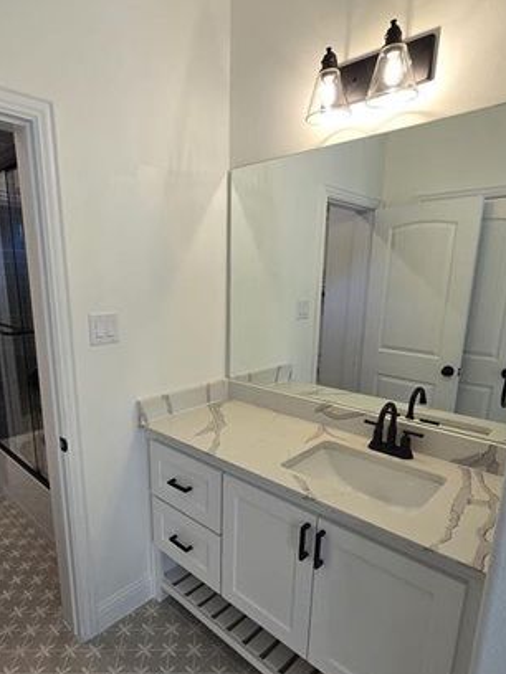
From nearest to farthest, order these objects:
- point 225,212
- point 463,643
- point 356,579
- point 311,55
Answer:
point 463,643 < point 356,579 < point 311,55 < point 225,212

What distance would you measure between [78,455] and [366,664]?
3.76ft

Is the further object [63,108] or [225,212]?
[225,212]

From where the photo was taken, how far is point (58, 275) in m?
1.43

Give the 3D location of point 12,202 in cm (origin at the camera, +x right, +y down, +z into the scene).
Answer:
(-127, -70, 223)

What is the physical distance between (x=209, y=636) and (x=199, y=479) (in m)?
0.73

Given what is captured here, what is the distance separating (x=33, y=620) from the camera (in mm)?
1718

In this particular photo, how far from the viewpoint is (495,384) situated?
1524 millimetres

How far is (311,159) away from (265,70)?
384mm

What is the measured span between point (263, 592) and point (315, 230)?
1.43 m

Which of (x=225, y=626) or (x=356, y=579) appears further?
(x=225, y=626)

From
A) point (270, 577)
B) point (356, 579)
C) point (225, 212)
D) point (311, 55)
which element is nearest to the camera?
point (356, 579)

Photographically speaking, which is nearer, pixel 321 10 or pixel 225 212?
pixel 321 10

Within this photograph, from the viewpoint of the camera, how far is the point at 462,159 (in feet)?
4.97

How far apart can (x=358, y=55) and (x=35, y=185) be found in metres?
1.14

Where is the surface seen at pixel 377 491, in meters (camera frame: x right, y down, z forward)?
(0.43, 0.55, 1.54)

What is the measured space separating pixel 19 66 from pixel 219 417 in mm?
1404

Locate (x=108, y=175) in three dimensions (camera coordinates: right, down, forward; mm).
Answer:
(-522, -565, 1559)

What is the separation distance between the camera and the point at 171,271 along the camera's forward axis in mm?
1819

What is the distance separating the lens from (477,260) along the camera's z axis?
5.05ft

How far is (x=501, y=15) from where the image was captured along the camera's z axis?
1.32 m

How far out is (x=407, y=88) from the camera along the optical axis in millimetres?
1456

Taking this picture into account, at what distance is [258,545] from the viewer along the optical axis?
1.42m
